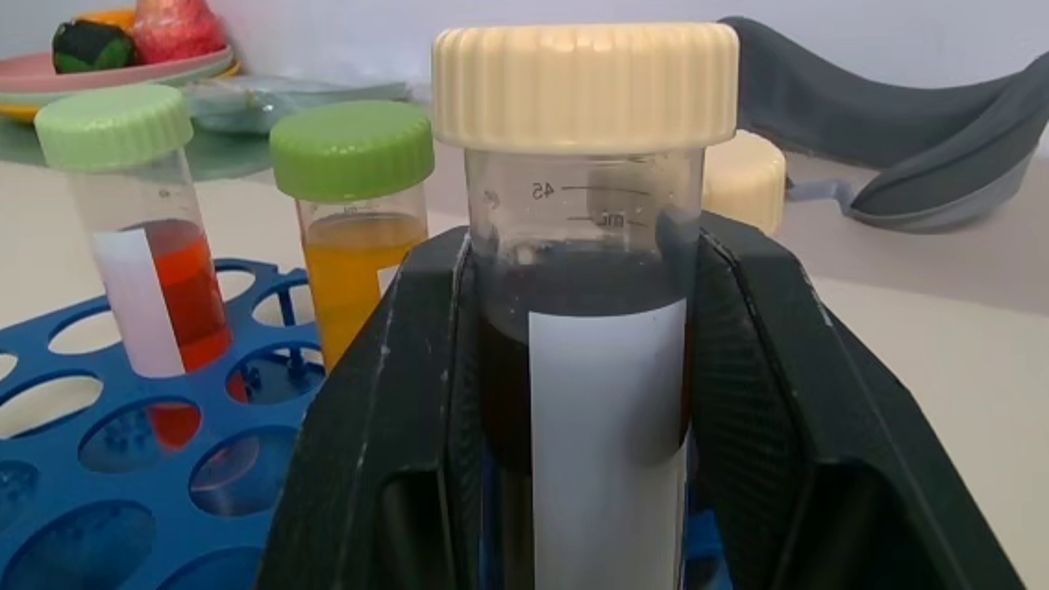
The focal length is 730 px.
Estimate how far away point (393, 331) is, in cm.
6.9
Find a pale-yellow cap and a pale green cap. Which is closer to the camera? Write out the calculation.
Pale-yellow cap: at (600, 89), depth ≈ 6.7 cm
Pale green cap: at (106, 130), depth ≈ 16.8 cm
Depths: 6.7 < 16.8
Answer: pale-yellow cap
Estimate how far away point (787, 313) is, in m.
0.068
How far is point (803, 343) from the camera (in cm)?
6.5
